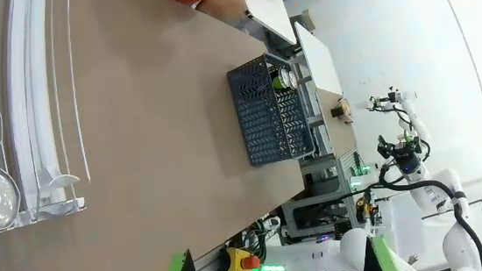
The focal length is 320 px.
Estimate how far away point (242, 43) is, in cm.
101.0
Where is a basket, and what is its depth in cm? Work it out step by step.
Location: (271, 114)
Edge pixels: (255, 59), (284, 159)
Apparent size = sqrt((284 - 255)**2 + (159 - 59)**2) = 104 px
Actual size ~ 28.4 cm
Depth = focal length * actual size / apparent size = 320 * 28.4 / 104 = 87.4 cm
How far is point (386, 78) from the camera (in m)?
4.079
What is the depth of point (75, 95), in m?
0.413
